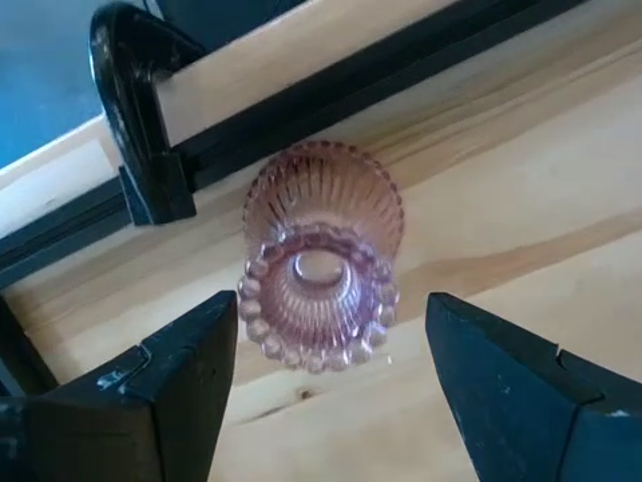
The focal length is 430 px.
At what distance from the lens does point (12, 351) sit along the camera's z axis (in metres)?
0.202

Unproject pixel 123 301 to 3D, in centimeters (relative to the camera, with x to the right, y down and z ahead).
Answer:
(-9.8, 3.0, 20.8)

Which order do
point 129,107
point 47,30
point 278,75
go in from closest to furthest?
1. point 129,107
2. point 278,75
3. point 47,30

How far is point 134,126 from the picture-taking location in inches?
5.91

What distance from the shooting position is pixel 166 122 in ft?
0.570

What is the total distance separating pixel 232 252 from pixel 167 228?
0.032 metres

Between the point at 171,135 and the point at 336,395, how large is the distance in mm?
145

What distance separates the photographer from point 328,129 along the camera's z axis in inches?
7.25

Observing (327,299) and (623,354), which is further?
(623,354)

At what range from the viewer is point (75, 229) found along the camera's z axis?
178mm

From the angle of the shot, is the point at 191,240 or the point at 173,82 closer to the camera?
the point at 173,82

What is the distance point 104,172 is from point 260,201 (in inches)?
2.78

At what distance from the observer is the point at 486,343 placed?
3.16 inches

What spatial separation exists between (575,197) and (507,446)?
14.7cm

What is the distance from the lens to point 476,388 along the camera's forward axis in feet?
0.277

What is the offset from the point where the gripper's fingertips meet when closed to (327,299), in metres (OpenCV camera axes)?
(-0.002, -0.004, 0.009)

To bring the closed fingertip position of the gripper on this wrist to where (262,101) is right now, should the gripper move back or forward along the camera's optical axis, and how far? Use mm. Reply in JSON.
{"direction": "forward", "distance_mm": 53}

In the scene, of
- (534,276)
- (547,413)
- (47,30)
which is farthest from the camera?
(47,30)

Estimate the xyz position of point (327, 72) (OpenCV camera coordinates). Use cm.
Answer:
(0.2, -6.2, 16.2)

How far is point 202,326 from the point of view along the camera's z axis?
0.083 meters

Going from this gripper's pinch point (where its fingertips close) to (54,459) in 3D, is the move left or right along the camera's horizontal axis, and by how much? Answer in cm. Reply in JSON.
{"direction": "left", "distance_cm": 2.8}

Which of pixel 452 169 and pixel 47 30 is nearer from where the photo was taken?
pixel 452 169

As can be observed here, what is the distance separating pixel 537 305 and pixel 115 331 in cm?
20.3

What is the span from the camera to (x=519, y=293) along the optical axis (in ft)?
0.658

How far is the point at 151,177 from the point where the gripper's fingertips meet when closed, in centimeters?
9.3

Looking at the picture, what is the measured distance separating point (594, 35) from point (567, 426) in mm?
169

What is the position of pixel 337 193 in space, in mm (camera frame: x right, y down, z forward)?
(6, -18, 170)
